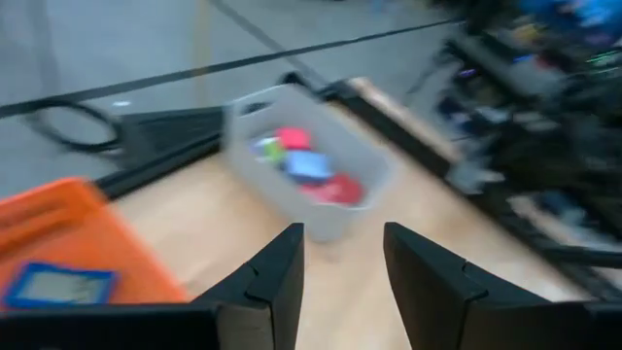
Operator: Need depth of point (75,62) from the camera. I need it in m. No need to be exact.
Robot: 1.65
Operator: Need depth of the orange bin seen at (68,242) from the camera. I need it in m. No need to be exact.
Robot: 0.27
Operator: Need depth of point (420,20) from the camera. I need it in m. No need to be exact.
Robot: 4.84
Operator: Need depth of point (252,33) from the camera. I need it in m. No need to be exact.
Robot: 2.66
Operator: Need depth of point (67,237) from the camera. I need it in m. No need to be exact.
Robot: 0.27
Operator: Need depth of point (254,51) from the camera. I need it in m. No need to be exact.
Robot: 2.47
